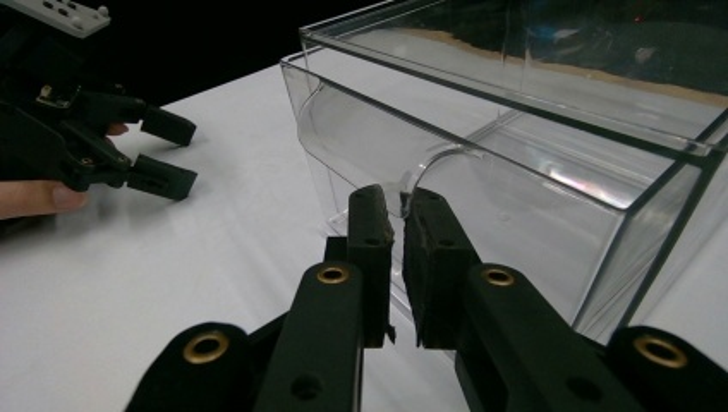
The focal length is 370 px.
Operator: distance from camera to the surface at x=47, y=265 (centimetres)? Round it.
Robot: About 24 centimetres.
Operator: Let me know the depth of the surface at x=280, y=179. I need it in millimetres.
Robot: About 284 millimetres.
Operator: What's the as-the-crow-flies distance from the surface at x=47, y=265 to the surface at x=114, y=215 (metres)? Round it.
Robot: About 0.05 metres.
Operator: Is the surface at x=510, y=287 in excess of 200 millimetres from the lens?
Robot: No.
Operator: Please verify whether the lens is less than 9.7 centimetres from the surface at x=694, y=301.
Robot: No.
